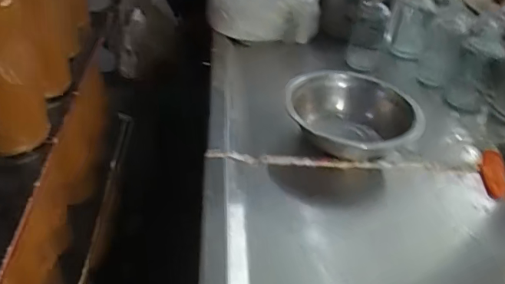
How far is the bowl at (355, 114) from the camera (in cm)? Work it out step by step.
Edge pixels: (285, 100), (424, 130)
Physical span ~ 18.1 cm
Span in pixels = sqrt((424 - 285)**2 + (130 - 100)**2) = 142 px
Focal length ~ 490 px
Depth = focal length * physical span / span in pixels = 490 * 18.1 / 142 = 62.5 cm
